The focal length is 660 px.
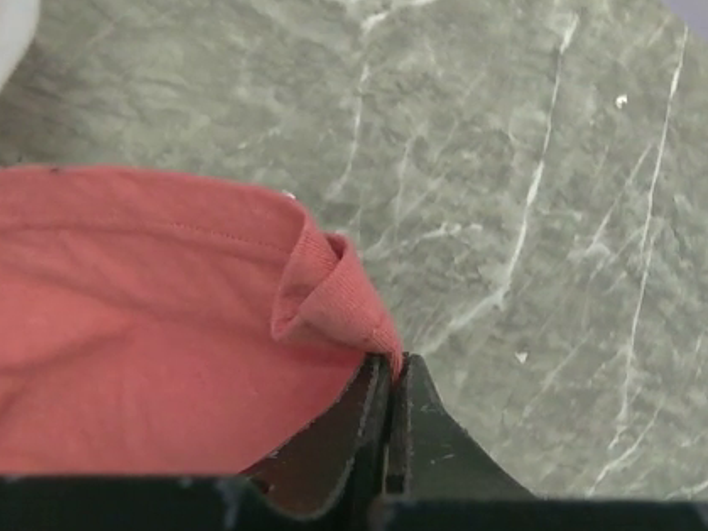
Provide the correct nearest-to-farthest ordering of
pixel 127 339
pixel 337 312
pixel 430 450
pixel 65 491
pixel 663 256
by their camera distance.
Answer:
pixel 65 491, pixel 430 450, pixel 337 312, pixel 127 339, pixel 663 256

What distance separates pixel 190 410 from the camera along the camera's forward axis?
193mm

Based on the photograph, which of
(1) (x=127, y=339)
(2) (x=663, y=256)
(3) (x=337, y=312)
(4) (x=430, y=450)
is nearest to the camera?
(4) (x=430, y=450)

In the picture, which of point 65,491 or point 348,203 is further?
point 348,203

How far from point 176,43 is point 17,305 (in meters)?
0.20

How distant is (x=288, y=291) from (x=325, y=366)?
24 mm

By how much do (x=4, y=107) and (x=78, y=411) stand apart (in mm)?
190

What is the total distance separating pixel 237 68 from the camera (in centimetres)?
36.7

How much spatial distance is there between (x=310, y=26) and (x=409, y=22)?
63 millimetres

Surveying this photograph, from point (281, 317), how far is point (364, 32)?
0.27m

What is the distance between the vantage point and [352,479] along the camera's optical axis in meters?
0.08

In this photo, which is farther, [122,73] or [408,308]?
[408,308]

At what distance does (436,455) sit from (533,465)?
1.166 ft

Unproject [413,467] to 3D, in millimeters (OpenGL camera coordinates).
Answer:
(7, -25, -82)

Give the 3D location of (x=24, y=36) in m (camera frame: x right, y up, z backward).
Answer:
(-0.107, 0.075, -0.231)

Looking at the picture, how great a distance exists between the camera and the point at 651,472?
1.448 ft

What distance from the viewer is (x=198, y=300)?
0.19 metres

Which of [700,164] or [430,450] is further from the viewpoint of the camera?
[700,164]

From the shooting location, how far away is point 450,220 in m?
0.40

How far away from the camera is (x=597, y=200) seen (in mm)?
442

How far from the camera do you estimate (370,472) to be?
0.09 meters

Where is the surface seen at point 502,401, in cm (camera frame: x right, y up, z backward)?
(9.3, -8.5, -40.6)

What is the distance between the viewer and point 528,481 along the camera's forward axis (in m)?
0.41
